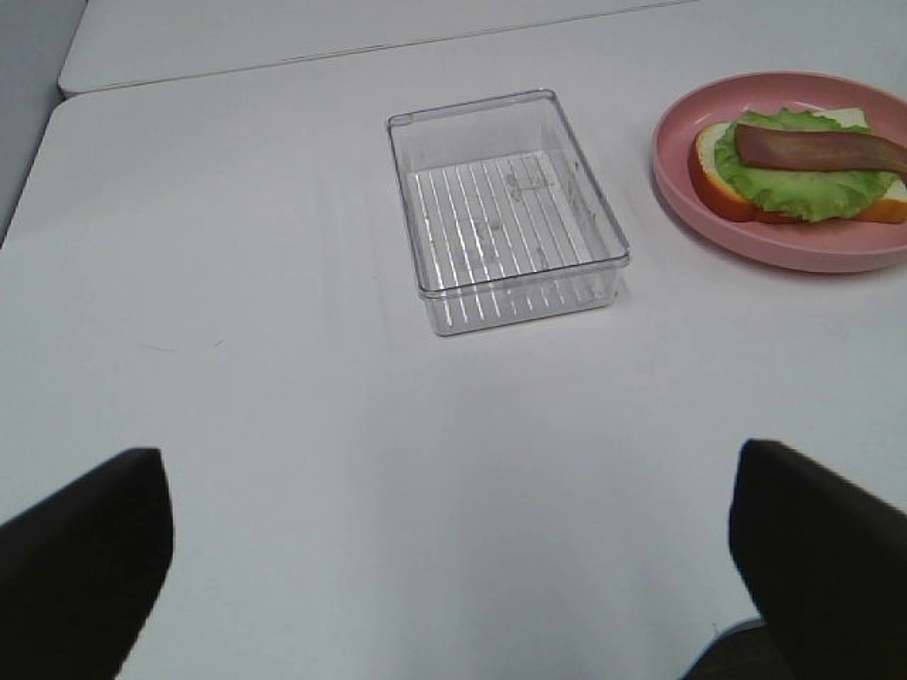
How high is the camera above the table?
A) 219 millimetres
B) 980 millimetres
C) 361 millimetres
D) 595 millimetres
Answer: C) 361 millimetres
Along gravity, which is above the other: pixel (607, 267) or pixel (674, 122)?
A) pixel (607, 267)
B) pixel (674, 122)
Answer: A) pixel (607, 267)
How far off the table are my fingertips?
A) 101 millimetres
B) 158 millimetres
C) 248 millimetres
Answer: C) 248 millimetres
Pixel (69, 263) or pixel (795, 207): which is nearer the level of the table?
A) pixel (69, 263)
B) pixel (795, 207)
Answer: A) pixel (69, 263)
